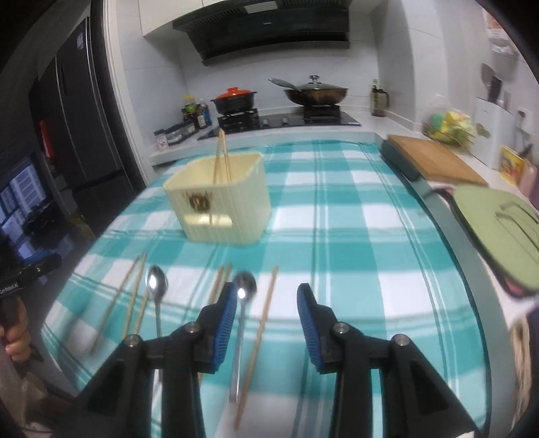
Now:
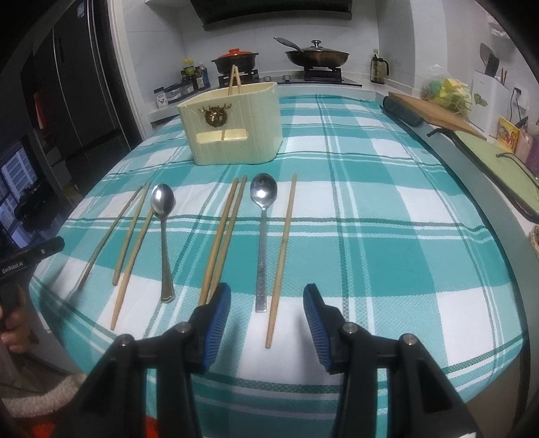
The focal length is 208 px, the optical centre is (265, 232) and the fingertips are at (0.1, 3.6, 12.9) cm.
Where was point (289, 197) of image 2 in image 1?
[267, 296]
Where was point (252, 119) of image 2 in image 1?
[234, 208]
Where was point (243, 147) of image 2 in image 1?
[229, 232]
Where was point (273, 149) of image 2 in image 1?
[260, 228]
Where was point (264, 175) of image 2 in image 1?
[244, 273]
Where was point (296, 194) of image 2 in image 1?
[275, 290]
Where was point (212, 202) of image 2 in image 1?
[199, 293]
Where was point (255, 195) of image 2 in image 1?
[235, 294]
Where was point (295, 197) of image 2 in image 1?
[273, 294]
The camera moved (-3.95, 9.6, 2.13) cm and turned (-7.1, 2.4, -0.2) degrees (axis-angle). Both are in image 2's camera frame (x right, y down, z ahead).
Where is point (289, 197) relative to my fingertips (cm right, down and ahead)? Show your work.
Match in image 1: (267, 296)
Lens distortion: small
With the camera's turn undone = (267, 296) rotated by (7.1, -2.4, 0.2) degrees = (258, 269)
Shift in y = 269 − 197 = 72 px
Pixels from centre = 269 − 232 = 37 px
Depth = (focal length × move down − pixels from centre × move ahead) ÷ shift = (208 × 9.6 − 37 × 2.13) ÷ 72 = (1996.8 − 78.81) ÷ 72 = 1917.99 ÷ 72 = 26.6 cm
Right of the camera = (x − centre x) × depth ÷ focal length = (289 − 265) × 26.6 ÷ 208 = 3.1 cm
Down from the camera = (y − centre y) × depth ÷ focal length = (197 − 232) × 26.6 ÷ 208 = -4.5 cm
From the fingertips = (right, down, depth) − fingertips = (3.1, -4.5, 26.6) − (0.1, 3.6, 12.9) = (3.0, -8.1, 13.7) cm
Would the fingertips close on that exact spot? no
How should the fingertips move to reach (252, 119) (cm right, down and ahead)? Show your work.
Match in image 1: (234, 208)
Lens distortion: too large to triangulate
Depth by eye ≈ 27.7 cm
Right of the camera ≈ -2.0 cm
Down from the camera ≈ -17.1 cm
From the fingertips = (right, down, depth) − fingertips = (-2.0, -17.1, 27.7) − (0.1, 3.6, 12.9) = (-2.1, -20.7, 14.8) cm
Would the fingertips close on that exact spot? no
